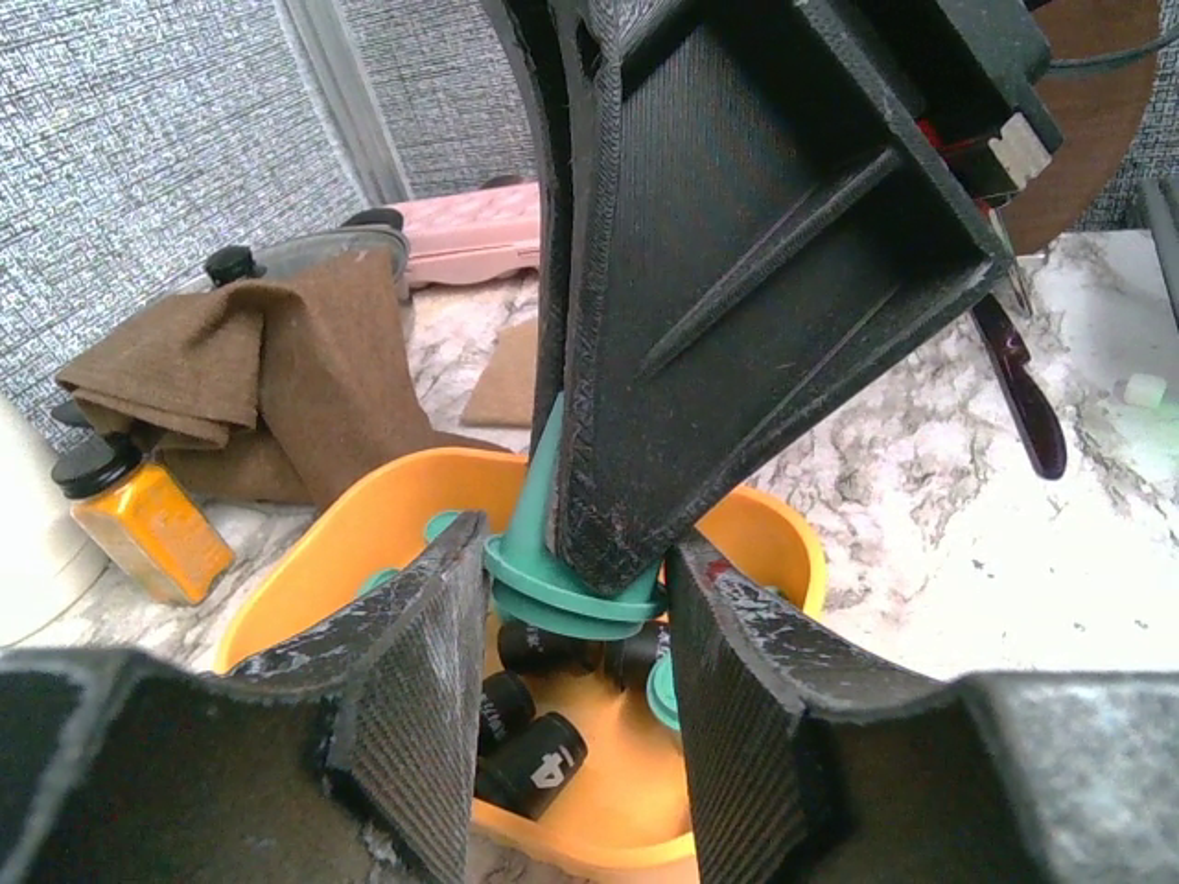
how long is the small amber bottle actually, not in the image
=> approx. 11.0 cm
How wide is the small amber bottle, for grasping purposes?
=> approx. 5.3 cm
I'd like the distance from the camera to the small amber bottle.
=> approx. 39.4 cm
